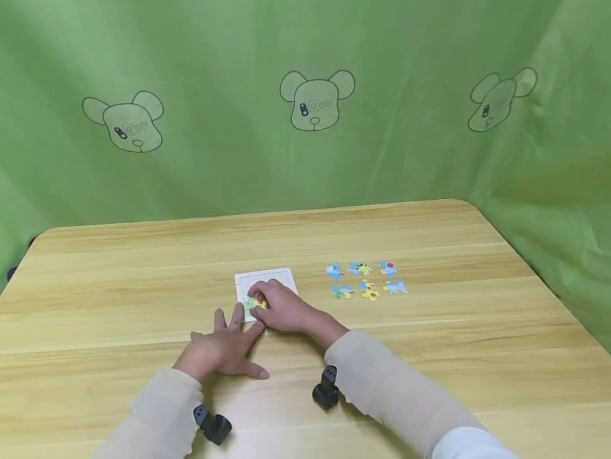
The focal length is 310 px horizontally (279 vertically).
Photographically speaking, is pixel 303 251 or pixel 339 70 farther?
pixel 303 251

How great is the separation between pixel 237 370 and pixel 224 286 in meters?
0.19

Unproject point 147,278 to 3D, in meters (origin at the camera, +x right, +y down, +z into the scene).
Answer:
(-0.305, 0.107, 0.570)

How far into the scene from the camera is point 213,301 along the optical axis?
55.6 centimetres

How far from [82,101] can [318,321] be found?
20.05 inches

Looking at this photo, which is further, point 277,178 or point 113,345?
point 277,178

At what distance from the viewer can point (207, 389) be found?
1.452 feet

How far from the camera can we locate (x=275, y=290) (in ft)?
1.63

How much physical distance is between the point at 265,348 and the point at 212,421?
0.505 ft

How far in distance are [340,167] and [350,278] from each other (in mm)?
252

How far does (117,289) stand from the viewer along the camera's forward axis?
1.787 ft

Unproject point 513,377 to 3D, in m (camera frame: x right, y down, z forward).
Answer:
(0.291, 0.233, 0.500)

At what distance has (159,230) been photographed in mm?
668

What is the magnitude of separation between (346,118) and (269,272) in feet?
1.13

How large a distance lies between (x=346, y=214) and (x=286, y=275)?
0.783ft

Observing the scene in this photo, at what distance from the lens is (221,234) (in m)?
0.67

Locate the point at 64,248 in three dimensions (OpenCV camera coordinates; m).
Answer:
(-0.509, 0.046, 0.594)

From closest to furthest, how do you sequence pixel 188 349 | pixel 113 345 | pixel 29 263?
pixel 188 349, pixel 113 345, pixel 29 263

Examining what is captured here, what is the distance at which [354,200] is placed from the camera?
30.19 inches

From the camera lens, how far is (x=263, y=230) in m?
0.69

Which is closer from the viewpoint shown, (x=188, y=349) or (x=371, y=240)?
(x=188, y=349)

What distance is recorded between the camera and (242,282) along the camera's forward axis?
22.72 inches

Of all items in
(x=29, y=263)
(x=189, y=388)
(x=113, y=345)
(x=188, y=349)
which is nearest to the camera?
(x=189, y=388)
